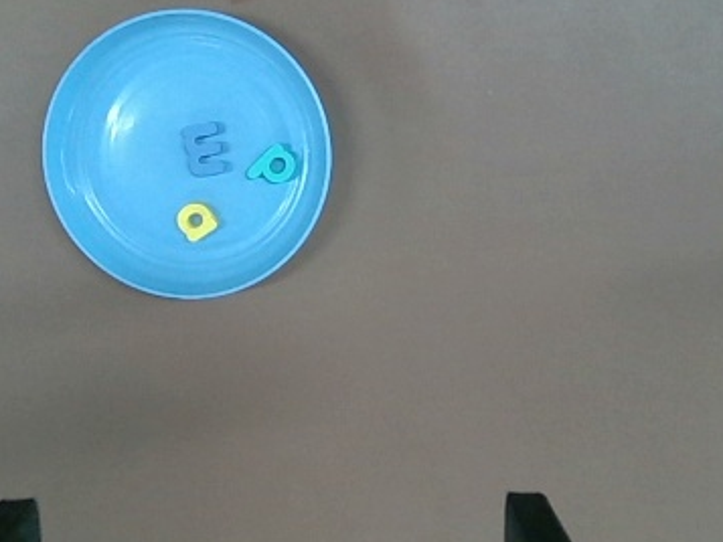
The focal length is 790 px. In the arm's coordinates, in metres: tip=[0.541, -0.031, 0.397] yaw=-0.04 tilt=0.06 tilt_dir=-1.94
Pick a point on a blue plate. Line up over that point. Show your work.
Blue plate: pixel (187, 154)
Going straight down, the gripper lands at: (323, 219)
Gap right in the image ~ -0.096 m
Gap up in the image ~ 0.048 m
Image right, in the arm's axes = (cos(yaw), sin(yaw)) = (cos(-0.04), sin(-0.04)) = (0.999, -0.040)
Image up, in the arm's axes = (-sin(yaw), cos(yaw)) = (0.040, 0.999)
Move = gap right * image right + gap up * image up = -0.096 * (0.999, -0.040) + 0.048 * (0.040, 0.999) = (-0.094, 0.052) m
Target = tip + move = (0.541, -0.031) + (-0.094, 0.052) = (0.447, 0.021) m
Length of the move = sqrt((-0.094)**2 + 0.052**2) = 0.107 m
Lined up before moving (within 0.02 m)? 0.107 >= 0.02, so no
